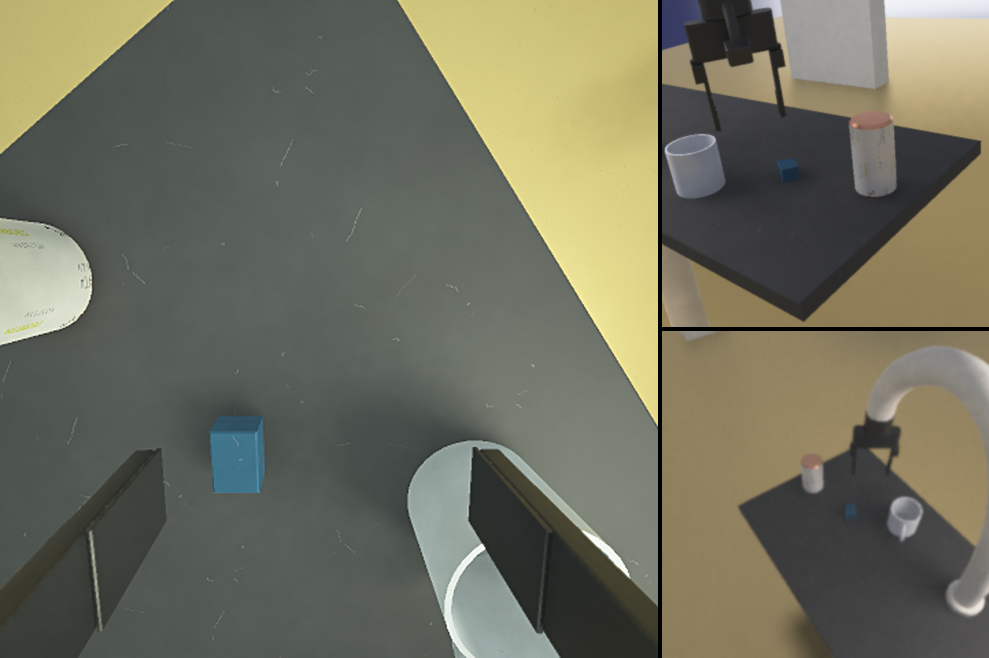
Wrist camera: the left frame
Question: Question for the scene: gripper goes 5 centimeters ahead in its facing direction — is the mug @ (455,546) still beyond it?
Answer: yes

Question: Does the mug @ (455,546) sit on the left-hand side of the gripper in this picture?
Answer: no

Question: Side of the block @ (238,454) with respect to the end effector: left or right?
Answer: left

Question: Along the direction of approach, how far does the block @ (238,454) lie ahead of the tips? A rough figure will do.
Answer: 11 centimeters

